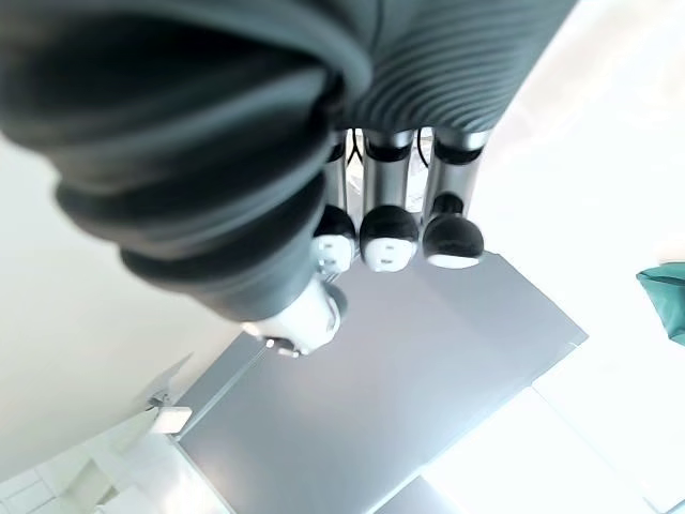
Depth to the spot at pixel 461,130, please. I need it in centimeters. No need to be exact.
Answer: Its depth is about 10 centimeters.
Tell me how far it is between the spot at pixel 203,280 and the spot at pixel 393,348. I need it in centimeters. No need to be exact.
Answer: They're about 142 centimeters apart.
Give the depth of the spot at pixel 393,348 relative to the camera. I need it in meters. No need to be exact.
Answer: The depth is 1.41 meters.
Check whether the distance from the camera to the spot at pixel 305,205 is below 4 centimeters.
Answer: no
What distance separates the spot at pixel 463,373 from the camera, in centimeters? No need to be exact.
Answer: 137 centimeters.
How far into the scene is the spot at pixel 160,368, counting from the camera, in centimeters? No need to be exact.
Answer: 105 centimeters, roughly.
